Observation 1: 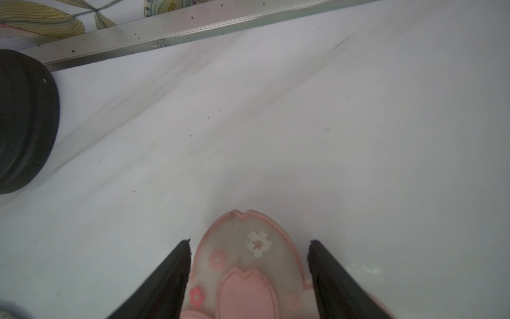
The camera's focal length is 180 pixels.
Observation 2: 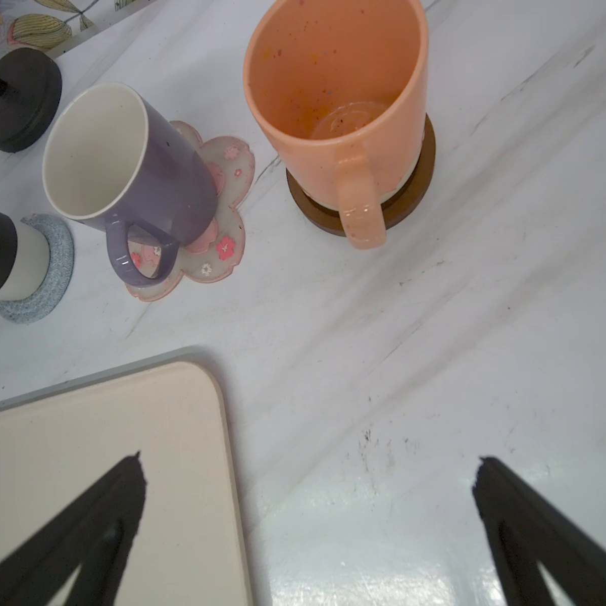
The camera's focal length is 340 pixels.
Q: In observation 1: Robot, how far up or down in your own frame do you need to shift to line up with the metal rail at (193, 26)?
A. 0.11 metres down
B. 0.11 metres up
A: B
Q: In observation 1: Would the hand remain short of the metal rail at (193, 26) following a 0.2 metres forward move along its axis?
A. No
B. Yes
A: A
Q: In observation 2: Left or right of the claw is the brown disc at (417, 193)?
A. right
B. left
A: A
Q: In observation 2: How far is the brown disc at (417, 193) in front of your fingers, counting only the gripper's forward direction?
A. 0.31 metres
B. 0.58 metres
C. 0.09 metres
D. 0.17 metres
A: D
